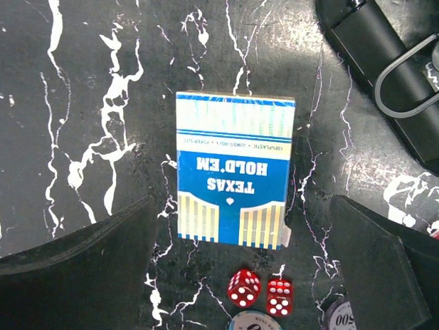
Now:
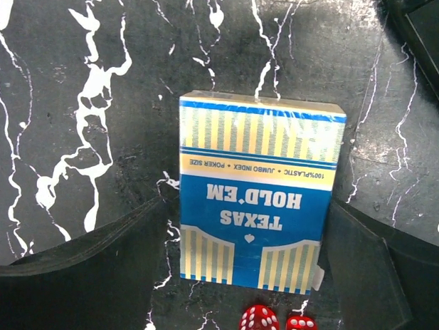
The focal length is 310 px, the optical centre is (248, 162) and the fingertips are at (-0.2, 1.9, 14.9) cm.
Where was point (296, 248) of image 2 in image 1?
[266, 208]
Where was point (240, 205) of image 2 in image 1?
[221, 174]
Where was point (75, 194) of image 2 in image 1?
[98, 176]
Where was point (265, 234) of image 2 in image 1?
[242, 197]
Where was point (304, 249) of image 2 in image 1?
[272, 209]
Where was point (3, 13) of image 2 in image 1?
[54, 40]
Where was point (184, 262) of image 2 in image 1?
[181, 224]
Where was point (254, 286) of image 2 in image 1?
[236, 243]
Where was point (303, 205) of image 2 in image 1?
[269, 172]
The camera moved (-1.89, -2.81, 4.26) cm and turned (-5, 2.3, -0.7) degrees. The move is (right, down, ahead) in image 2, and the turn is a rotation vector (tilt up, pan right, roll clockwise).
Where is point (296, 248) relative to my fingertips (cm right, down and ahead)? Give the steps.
Match in image 1: (266, 208)
Lens distortion: small
With the camera's turn undone = (266, 208) rotated by (5, -2.3, 0.7) degrees = (253, 181)
Parallax in y = 181 - 248 = -67 px
Pixels from centre = 181 - 162 = 19 px
Depth = (focal length · move down - pixels from centre · move ahead) / parallax = (310 · (-2.81) - 19 · 4.26) / (-67) = (-871.1 - 80.94) / (-67) = -952.04 / (-67) = 14.2 cm
Right of the camera = (x - centre x) · depth / focal length = (296 - 248) · 14.2 / 310 = 2.2 cm
Down from the camera = (y - centre y) · depth / focal length = (248 - 162) · 14.2 / 310 = 3.9 cm
Offset = (right, down, depth) - fingertips = (2.2, 3.9, 14.2) - (-0.2, 1.9, 14.9) = (2.4, 2.0, -0.7) cm
Between the fingers? maybe
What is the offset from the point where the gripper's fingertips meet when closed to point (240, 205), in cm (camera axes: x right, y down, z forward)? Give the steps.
Match in image 1: (221, 174)
Lens distortion: small
With the camera's turn undone = (221, 174) rotated by (5, -2.3, 0.7) degrees = (208, 147)
Parallax in y = 147 - 205 = -58 px
Pixels from centre = 147 - 162 = -15 px
Depth = (focal length · move down - pixels from centre · move ahead) / parallax = (310 · (-2.81) - (-15) · 4.26) / (-58) = (-871.1 - (-63.9)) / (-58) = -807.2 / (-58) = 13.9 cm
Right of the camera = (x - centre x) · depth / focal length = (240 - 248) · 13.9 / 310 = -0.4 cm
Down from the camera = (y - centre y) · depth / focal length = (205 - 162) · 13.9 / 310 = 1.9 cm
Offset = (right, down, depth) - fingertips = (-0.4, 1.9, 13.9) - (-0.2, 1.9, 14.9) = (-0.2, 0.0, -1.0) cm
Between the fingers? yes
